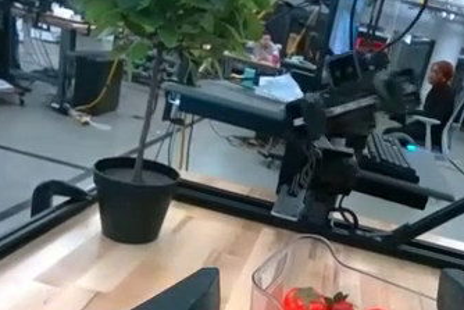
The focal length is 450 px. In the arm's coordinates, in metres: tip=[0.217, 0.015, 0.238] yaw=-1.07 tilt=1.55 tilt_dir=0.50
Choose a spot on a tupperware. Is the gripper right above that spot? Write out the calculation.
Tupperware: pixel (286, 267)
Where the gripper would land: below the image
Error right in the image ≈ 0.030 m
Error up in the image ≈ 0.386 m
Image right, in the arm's axes = (cos(yaw), sin(yaw)) = (cos(-1.07), sin(-1.07)) = (0.480, -0.877)
Image up, in the arm's axes = (-sin(yaw), cos(yaw)) = (0.877, 0.480)
Move = error right × image right + error up × image up = 0.030 × (0.480, -0.877) + 0.386 × (0.877, 0.480) = (0.353, 0.159) m
New position = tip + move = (0.217, 0.015) + (0.353, 0.159) = (0.570, 0.174) m
Distance to move = √(0.353² + 0.159²) = 0.387 m
Lined up (within 0.02 m)? 0.387 ≥ 0.02, so no
